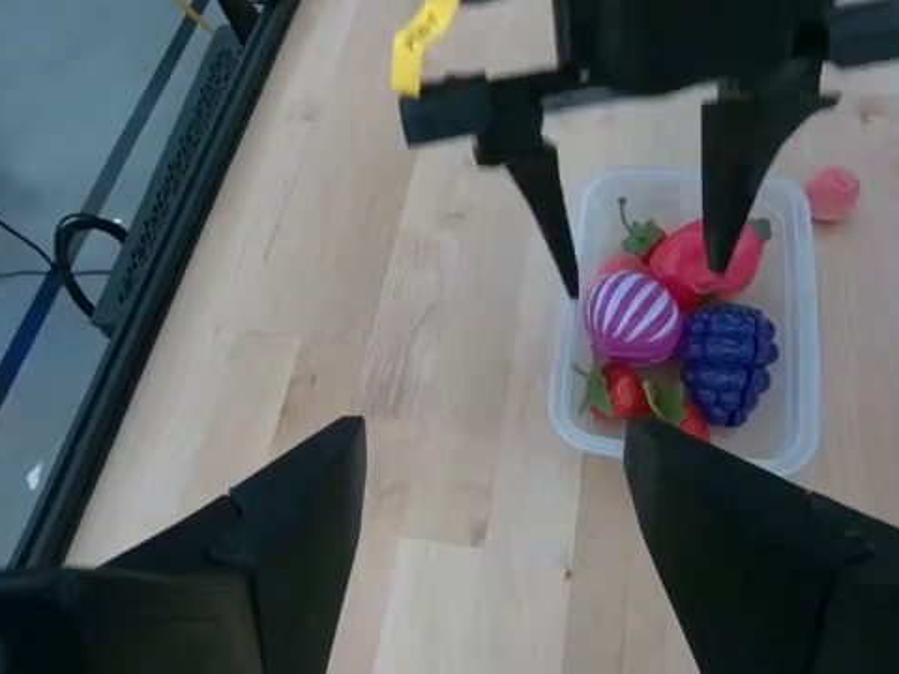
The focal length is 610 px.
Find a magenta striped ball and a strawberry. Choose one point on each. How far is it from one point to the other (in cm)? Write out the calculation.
Magenta striped ball: pixel (630, 307), depth: about 31.5 cm
Strawberry: pixel (617, 401), depth: about 31.9 cm
Offset across the image: about 4.9 cm
Depth offset = 31.9 - 31.5 = 0.4 cm
Straight-line distance = sqrt(offset across the image^2 + depth offset^2) = sqrt(4.9^2 + 0.4^2) = 4.9 cm
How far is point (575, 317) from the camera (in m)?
0.323
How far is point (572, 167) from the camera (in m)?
0.429
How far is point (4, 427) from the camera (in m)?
1.470
